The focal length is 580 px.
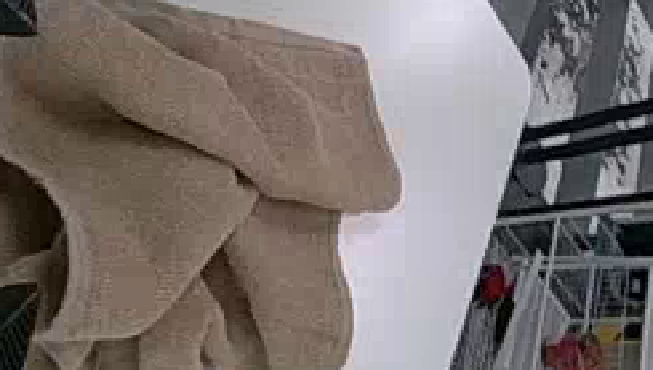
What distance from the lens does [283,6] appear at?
459mm

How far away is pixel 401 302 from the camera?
503 mm

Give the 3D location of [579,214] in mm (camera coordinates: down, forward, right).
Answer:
(82, 1770, 724)

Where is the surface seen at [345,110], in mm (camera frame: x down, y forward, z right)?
(-63, 486, 14)

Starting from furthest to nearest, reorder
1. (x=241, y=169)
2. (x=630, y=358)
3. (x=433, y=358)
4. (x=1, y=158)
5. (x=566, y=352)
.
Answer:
(x=630, y=358), (x=566, y=352), (x=433, y=358), (x=241, y=169), (x=1, y=158)

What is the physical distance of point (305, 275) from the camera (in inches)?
14.79

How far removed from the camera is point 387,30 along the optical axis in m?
0.557

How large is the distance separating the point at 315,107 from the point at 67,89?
0.210 metres

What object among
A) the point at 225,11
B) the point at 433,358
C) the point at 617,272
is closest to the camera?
the point at 225,11

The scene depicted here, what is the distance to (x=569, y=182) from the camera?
2822 mm

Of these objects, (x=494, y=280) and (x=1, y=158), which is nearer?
(x=1, y=158)

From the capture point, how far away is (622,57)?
376.6cm

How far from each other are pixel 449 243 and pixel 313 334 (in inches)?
9.95

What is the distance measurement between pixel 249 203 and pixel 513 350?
67.43 inches

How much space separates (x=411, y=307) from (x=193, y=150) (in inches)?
10.72

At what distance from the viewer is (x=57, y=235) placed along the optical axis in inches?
11.08

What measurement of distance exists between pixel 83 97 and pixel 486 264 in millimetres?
1785

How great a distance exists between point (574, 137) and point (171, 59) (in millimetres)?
3018

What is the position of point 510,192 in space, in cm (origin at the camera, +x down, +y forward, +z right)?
(2.8, 236.8, 71.0)

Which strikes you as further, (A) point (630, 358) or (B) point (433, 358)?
(A) point (630, 358)

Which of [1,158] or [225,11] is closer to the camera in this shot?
[1,158]

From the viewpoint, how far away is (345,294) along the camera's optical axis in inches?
14.83

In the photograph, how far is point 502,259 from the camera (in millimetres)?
1998
